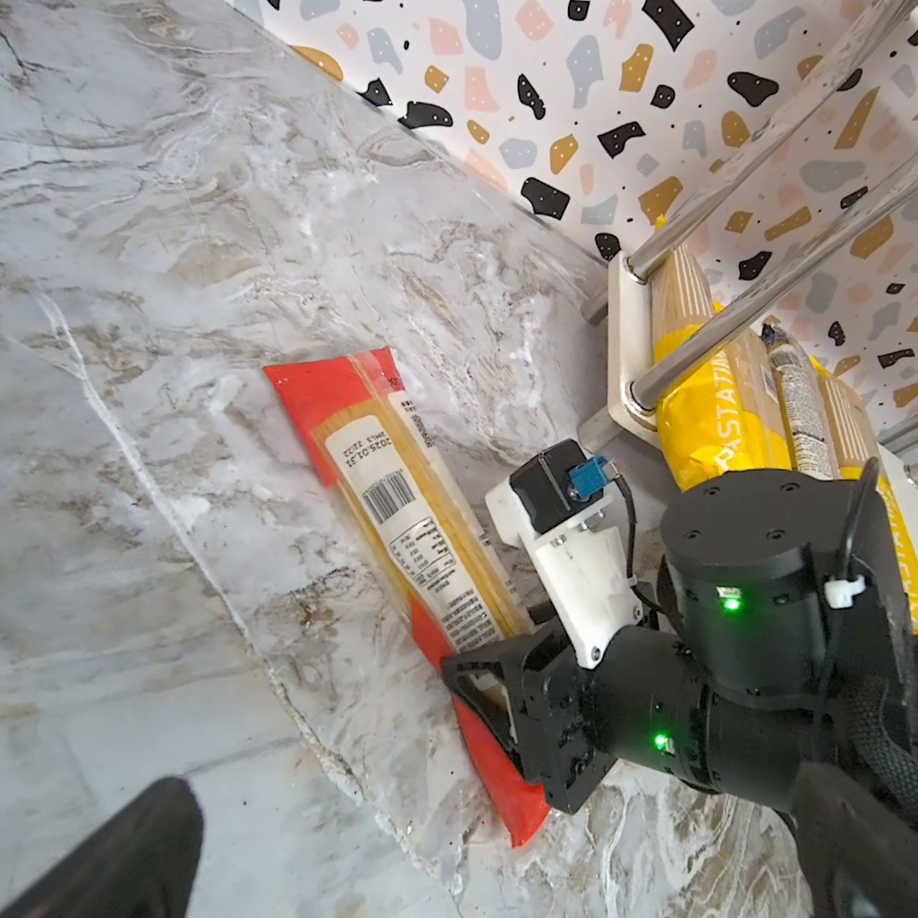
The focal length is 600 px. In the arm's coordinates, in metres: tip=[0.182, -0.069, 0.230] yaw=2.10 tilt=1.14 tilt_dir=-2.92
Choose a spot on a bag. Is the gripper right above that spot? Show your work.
Bag: at (395, 499)
Where the gripper would land: (196, 869)
Error right in the image: about 0.062 m
Error up in the image: about 0.173 m
Image right, in the arm's axes = (cos(yaw), sin(yaw)) = (cos(2.10), sin(2.10)) = (-0.505, 0.863)
Image up, in the arm's axes = (-sin(yaw), cos(yaw)) = (-0.863, -0.505)
Move = error right * image right + error up * image up = 0.062 * (-0.505, 0.863) + 0.173 * (-0.863, -0.505) = (-0.181, -0.034) m
Goal = tip + move = (0.182, -0.069) + (-0.181, -0.034) = (0.001, -0.103) m
Length of the move = sqrt((-0.181)^2 + (-0.034)^2) = 0.184 m
Lined up (within 0.02 m)? 0.184 >= 0.02, so no
